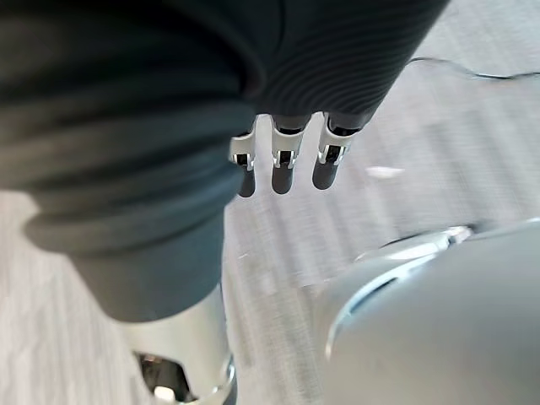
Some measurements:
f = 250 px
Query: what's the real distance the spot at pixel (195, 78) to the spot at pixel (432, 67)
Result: 71.0cm
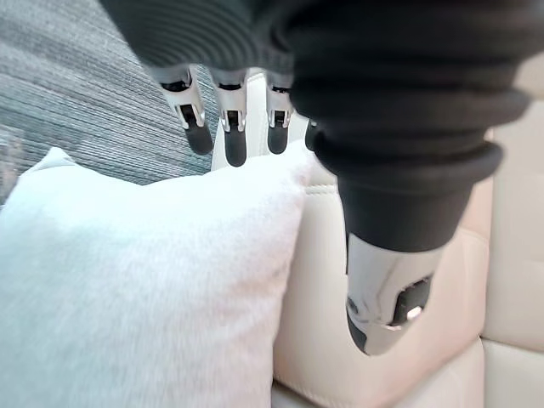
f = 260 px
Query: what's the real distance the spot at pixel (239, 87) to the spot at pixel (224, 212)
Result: 8.3cm
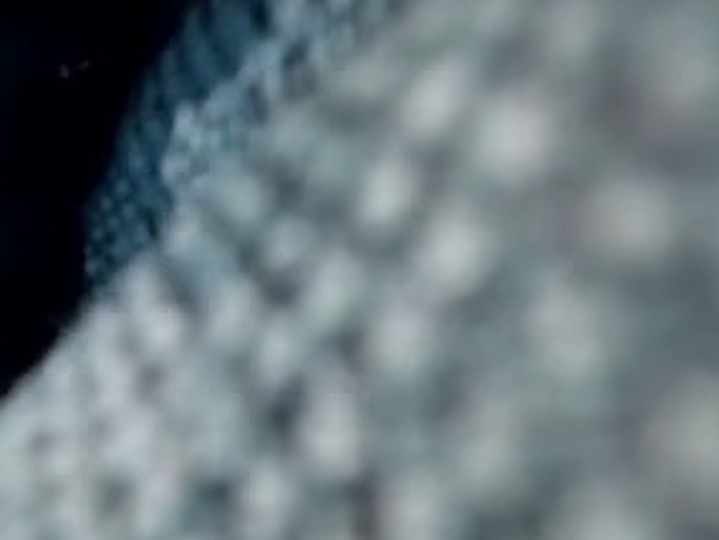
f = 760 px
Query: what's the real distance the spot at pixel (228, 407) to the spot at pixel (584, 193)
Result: 3.5cm
